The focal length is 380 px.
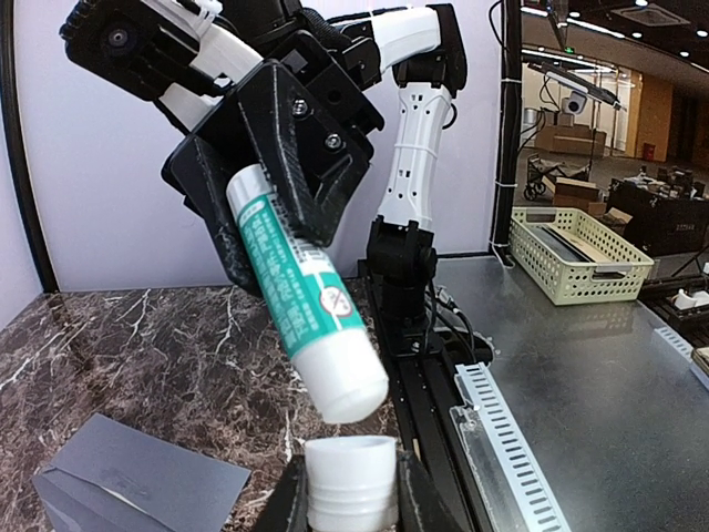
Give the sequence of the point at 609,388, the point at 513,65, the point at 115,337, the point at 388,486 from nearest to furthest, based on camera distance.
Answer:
1. the point at 388,486
2. the point at 609,388
3. the point at 115,337
4. the point at 513,65

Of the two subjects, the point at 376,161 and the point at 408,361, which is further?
the point at 376,161

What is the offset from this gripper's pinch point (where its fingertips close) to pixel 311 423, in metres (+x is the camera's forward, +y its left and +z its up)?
(0.288, 0.038, -0.112)

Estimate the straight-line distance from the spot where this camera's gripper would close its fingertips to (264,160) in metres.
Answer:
0.10

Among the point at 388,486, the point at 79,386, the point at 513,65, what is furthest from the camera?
the point at 513,65

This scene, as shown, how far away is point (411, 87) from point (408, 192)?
0.14 m

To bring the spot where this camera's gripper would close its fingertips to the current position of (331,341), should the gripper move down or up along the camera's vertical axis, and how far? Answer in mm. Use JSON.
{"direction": "up", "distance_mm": 35}

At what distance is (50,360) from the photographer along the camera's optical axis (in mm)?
453

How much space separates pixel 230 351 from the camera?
496 millimetres

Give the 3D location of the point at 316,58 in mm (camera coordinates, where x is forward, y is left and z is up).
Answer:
(155, 13, 95)

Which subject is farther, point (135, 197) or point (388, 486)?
point (135, 197)

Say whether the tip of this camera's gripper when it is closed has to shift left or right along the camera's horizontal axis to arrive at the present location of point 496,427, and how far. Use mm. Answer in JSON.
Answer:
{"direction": "right", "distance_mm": 157}

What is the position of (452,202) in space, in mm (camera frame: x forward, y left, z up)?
(718, -209, 127)

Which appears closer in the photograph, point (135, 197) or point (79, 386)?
point (79, 386)

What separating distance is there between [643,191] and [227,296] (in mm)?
3460

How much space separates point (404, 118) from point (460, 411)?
0.36 meters

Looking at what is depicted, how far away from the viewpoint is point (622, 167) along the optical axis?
382.6 cm

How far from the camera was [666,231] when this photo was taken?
2420mm

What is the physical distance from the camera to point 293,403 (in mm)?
408

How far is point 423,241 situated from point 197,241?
1.515 feet

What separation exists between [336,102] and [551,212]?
30.15 inches

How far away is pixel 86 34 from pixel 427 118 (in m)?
0.41

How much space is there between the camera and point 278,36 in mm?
207

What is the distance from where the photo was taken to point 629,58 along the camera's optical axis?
3510 mm

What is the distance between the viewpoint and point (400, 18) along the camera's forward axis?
13.17 inches

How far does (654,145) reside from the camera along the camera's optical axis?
3730 millimetres

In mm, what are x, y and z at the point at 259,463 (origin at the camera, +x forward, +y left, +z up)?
(331, 83, -191)
